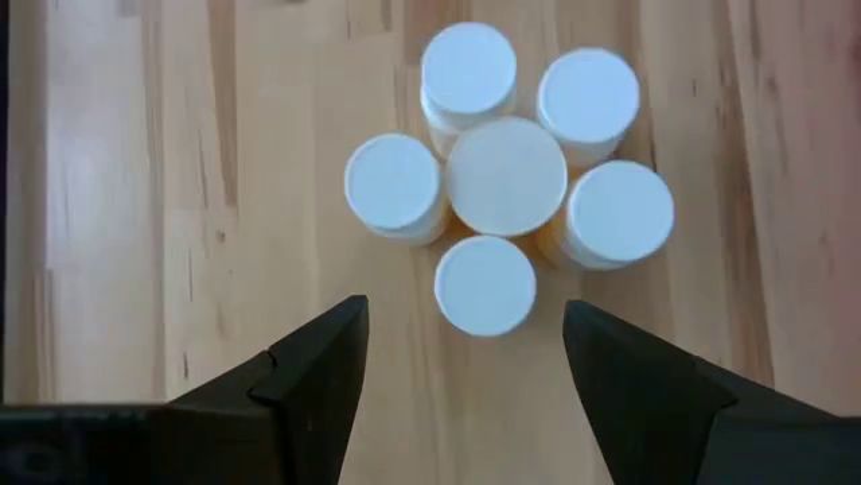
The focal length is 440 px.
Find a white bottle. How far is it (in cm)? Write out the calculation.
Position in the image: (467, 59)
Edge pixels: (433, 39), (488, 119)
Apparent span = √((488 - 433)² + (119 - 39)²) = 97 px
Physical span ≈ 3.7 cm
Distance from the camera = focal length × physical span / apparent span = 440 × 3.7 / 97 = 16.8 cm
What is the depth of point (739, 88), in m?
0.219
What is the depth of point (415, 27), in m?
0.237
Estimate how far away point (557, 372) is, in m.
0.217
